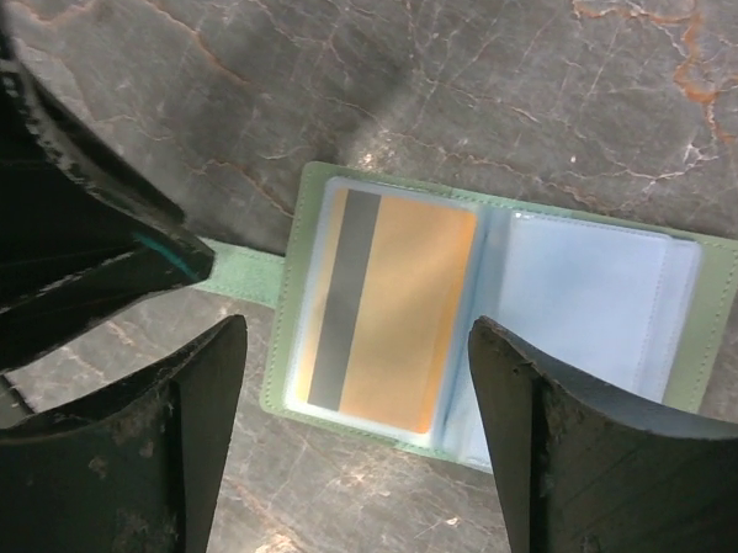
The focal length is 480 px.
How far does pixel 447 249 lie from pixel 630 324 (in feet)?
0.223

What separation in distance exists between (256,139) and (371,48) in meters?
0.058

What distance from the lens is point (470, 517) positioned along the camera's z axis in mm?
194

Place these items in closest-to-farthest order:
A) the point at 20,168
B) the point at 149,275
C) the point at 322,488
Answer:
the point at 20,168
the point at 149,275
the point at 322,488

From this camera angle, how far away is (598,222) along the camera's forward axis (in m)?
0.173

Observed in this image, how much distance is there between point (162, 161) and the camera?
206 millimetres

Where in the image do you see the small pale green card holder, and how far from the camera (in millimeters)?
[587, 301], 169 millimeters

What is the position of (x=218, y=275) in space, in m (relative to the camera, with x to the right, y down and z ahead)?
(-0.064, -0.001, 0.204)

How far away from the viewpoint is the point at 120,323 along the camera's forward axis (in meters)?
0.216

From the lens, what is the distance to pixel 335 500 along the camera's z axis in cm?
20.4

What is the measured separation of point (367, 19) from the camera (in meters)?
0.184

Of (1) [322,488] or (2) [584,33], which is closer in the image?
(2) [584,33]

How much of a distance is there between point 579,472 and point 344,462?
0.139 meters

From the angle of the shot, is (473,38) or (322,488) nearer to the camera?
(473,38)

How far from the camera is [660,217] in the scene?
0.560 feet

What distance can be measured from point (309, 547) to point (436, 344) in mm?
109

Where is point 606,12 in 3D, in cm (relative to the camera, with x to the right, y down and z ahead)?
(8.4, -9.3, 16.8)

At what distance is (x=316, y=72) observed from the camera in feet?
0.621
